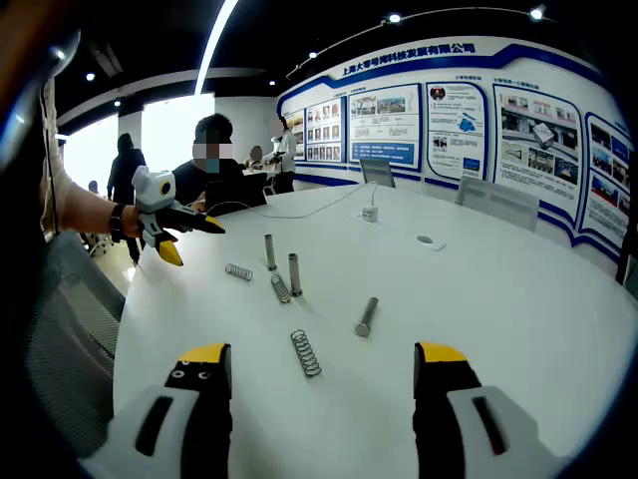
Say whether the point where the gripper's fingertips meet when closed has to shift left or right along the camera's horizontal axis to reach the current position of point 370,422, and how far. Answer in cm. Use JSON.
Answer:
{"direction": "right", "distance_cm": 3.3}

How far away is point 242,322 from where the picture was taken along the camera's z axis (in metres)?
0.221

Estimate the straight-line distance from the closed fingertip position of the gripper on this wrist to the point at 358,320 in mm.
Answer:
112

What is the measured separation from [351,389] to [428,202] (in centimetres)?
87.6

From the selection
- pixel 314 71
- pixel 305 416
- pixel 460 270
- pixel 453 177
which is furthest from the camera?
pixel 314 71

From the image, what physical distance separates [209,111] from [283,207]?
4309mm

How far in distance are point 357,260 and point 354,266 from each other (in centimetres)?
2.2

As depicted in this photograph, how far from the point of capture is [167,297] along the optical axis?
248 mm

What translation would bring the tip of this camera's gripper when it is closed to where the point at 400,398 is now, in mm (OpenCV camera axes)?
(61, 66, 10)

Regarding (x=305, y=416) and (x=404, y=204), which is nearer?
(x=305, y=416)

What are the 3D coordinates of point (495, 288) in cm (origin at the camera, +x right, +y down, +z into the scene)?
(29.0, 7.0, 26.1)

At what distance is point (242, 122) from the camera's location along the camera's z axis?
3.784 m

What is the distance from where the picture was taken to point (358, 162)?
2749mm

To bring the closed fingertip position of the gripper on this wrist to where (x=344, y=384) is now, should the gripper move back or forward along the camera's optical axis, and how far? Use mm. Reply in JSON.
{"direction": "forward", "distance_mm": 29}

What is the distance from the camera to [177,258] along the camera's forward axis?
239 mm

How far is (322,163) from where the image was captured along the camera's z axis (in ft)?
11.108

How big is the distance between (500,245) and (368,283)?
43.1cm

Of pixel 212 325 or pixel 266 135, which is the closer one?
pixel 212 325

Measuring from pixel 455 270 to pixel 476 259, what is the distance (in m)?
0.090

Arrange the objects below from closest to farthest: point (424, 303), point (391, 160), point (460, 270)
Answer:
1. point (424, 303)
2. point (460, 270)
3. point (391, 160)

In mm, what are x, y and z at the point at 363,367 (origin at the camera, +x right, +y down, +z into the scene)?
(37, 111, 170)

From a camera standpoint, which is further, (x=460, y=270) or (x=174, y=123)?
(x=174, y=123)

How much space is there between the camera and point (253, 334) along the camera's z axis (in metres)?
0.206

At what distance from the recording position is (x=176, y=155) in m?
3.187

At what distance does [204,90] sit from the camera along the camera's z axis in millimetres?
2932

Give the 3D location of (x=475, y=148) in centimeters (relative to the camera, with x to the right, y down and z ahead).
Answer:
(142.4, -92.9, 143.2)

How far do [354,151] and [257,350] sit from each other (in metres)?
2.995
